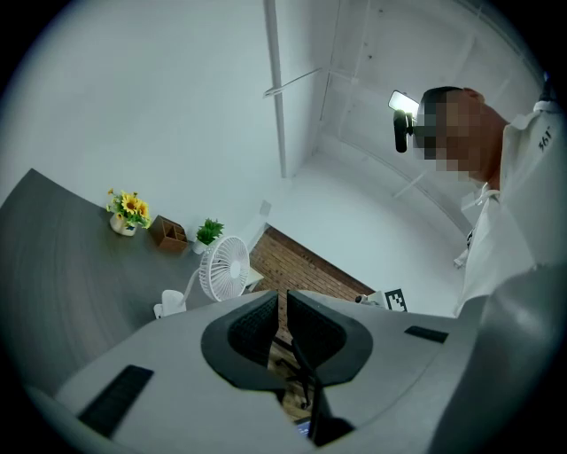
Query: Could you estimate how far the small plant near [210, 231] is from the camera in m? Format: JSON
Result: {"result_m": 0.90}
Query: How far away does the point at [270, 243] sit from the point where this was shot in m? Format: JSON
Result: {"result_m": 2.00}
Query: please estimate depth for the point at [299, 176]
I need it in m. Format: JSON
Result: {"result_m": 2.09}
